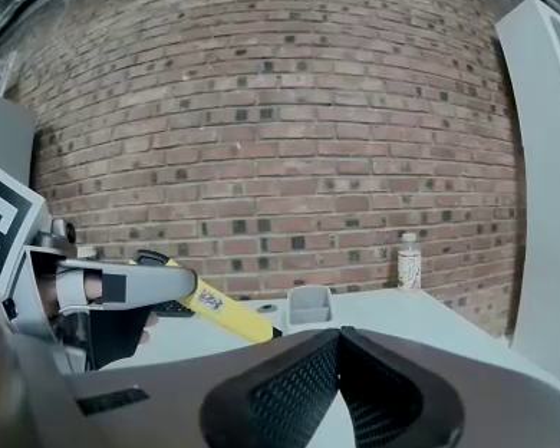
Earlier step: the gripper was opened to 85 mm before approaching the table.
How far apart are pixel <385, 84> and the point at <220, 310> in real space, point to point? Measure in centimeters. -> 79.9
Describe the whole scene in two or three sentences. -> A white table stands in front of a red brick wall with scattered dark bricks. On the table are a small white container and a labelled bottle, while a grey robot arm on the left is next to a long yellow object. The dark gripper fingers of the camera's own arm fill the bottom of the view.
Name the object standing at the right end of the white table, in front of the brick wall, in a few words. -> A bottle with a label
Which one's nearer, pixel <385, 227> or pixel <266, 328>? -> pixel <266, 328>
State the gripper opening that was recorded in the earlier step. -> 85 mm
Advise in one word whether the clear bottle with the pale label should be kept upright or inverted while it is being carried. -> Upright
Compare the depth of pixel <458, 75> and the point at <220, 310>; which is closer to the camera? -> point at <220, 310>
